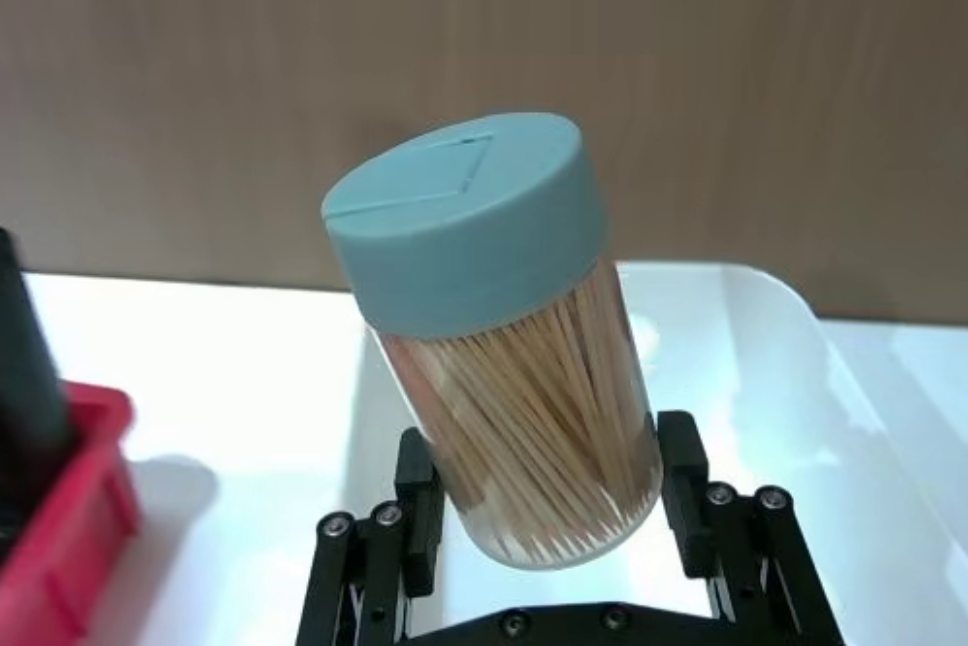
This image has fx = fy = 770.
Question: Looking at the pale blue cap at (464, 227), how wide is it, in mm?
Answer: 42 mm

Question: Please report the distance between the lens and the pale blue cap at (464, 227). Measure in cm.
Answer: 11.0 cm

